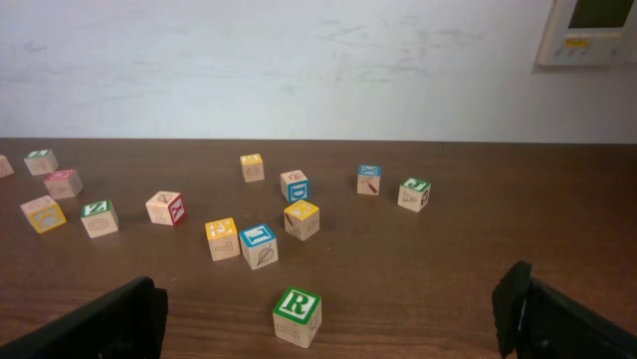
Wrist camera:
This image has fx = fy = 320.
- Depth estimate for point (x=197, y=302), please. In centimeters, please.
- approx. 29.9 cm
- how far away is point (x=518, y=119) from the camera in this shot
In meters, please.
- approx. 0.585 m
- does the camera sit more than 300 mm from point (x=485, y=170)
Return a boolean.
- true
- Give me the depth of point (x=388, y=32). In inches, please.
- approx. 20.7 in
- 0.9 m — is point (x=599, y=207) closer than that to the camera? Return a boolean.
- true
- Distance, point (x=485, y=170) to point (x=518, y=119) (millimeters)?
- approx. 154 mm
